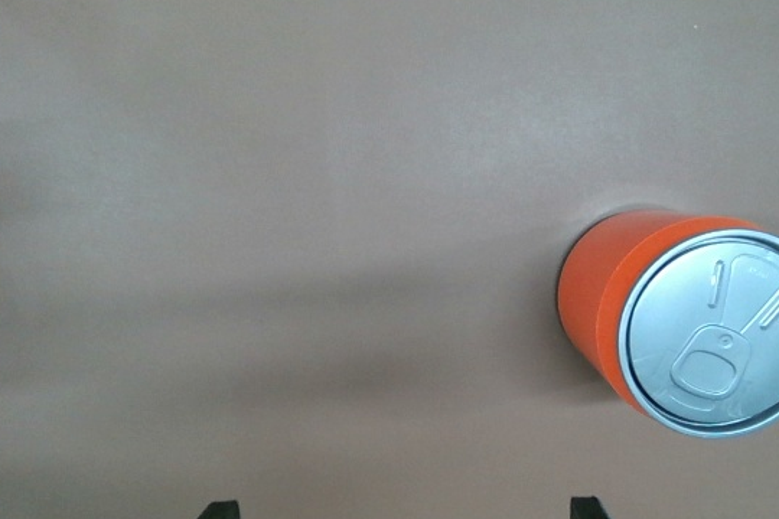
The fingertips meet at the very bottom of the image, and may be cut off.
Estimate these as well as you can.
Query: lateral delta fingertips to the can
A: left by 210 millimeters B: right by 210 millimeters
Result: B
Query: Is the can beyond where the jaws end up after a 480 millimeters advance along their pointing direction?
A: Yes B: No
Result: B
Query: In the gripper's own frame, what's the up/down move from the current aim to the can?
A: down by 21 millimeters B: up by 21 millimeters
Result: B
